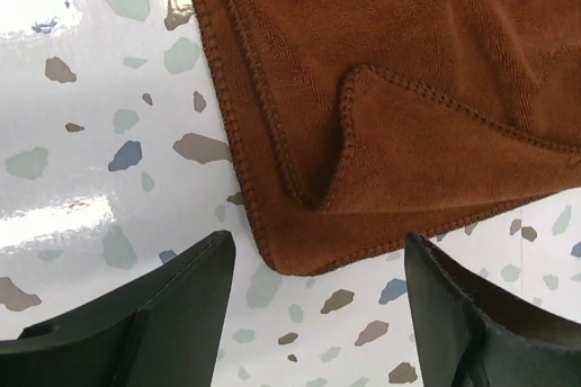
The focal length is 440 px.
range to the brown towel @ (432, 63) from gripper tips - 10.8 centimetres
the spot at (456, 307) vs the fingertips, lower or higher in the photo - lower
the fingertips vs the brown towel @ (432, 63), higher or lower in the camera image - lower
